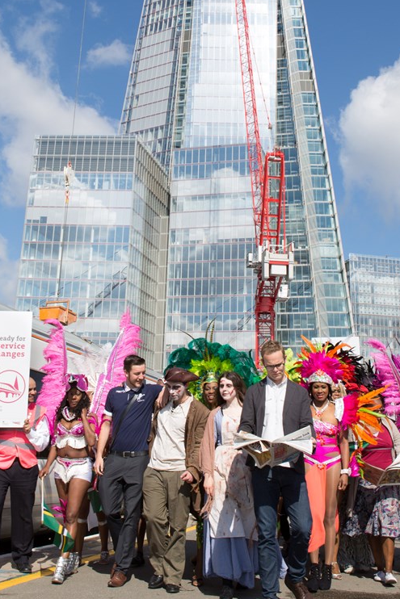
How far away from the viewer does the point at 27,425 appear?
249 inches

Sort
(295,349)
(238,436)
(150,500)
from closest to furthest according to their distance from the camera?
1. (238,436)
2. (150,500)
3. (295,349)

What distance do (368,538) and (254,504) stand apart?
2.32m

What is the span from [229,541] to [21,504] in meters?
2.09

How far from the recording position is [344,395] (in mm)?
6741

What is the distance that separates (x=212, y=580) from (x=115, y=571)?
111 cm

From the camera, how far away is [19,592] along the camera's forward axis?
17.1ft

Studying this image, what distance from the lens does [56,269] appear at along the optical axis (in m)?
79.9

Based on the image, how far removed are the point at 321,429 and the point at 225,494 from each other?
113cm

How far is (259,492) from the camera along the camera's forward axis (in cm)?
496

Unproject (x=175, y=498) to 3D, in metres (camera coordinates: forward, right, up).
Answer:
(5.75, -0.21, -1.76)

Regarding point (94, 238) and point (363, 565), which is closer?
point (363, 565)

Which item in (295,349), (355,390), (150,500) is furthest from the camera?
(295,349)

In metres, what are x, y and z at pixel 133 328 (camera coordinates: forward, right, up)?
(7.37, -0.74, -0.32)

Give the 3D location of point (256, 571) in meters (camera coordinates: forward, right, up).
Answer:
(5.96, 0.52, -2.50)

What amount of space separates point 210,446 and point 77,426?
142 cm

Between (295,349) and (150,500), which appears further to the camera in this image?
(295,349)

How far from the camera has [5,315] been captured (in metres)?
6.41

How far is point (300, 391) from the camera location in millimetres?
5105

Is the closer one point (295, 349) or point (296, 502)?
point (296, 502)

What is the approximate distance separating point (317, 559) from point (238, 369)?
219cm

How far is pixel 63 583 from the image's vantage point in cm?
564

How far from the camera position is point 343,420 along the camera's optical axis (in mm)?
6177
